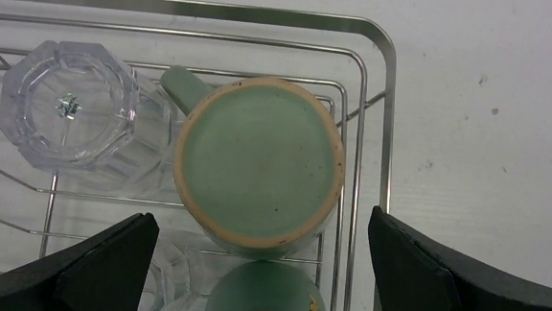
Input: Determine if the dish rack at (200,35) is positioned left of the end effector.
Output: yes
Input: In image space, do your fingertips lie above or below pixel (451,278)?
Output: above
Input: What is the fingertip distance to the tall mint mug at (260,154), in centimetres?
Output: 3.7
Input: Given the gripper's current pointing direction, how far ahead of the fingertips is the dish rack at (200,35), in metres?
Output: 0.203
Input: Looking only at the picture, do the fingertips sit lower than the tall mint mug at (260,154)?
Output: yes
